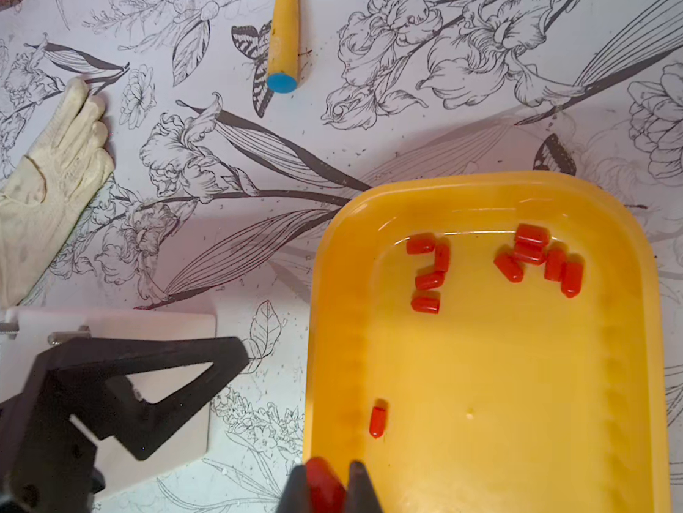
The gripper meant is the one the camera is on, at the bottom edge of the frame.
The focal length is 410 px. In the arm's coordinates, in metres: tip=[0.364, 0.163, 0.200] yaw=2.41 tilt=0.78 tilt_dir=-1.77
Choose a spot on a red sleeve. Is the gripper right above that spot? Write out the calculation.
Red sleeve: pixel (324, 492)
Where the gripper would land: (463, 394)
Offset right in the image ≈ 0.004 m
Offset up in the image ≈ 0.003 m
Image right, in the arm's axes = (cos(yaw), sin(yaw)) = (cos(2.41), sin(2.41)) = (-0.744, 0.668)
Image up, in the arm's axes = (-sin(yaw), cos(yaw)) = (-0.668, -0.744)
Move = offset right * image right + offset up * image up = 0.004 * (-0.744, 0.668) + 0.003 * (-0.668, -0.744) = (-0.005, 0.000) m
Goal = tip + move = (0.364, 0.163) + (-0.005, 0.000) = (0.359, 0.163) m
Distance to move = sqrt((-0.005)^2 + 0.000^2) = 0.005 m
Lined up (within 0.02 m)? 0.005 < 0.02, so yes
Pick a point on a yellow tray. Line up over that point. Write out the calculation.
Yellow tray: pixel (642, 338)
Where the gripper would land: (463, 394)
Offset right in the image ≈ 0.085 m
Offset up in the image ≈ 0.033 m
Image right, in the arm's axes = (cos(yaw), sin(yaw)) = (cos(2.41), sin(2.41)) = (-0.744, 0.668)
Image up, in the arm's axes = (-sin(yaw), cos(yaw)) = (-0.668, -0.744)
Move = offset right * image right + offset up * image up = 0.085 * (-0.744, 0.668) + 0.033 * (-0.668, -0.744) = (-0.085, 0.032) m
Goal = tip + move = (0.364, 0.163) + (-0.085, 0.032) = (0.279, 0.195) m
Distance to move = sqrt((-0.085)^2 + 0.032^2) = 0.091 m
Lined up before the move (within 0.02 m)? 0.091 >= 0.02, so no
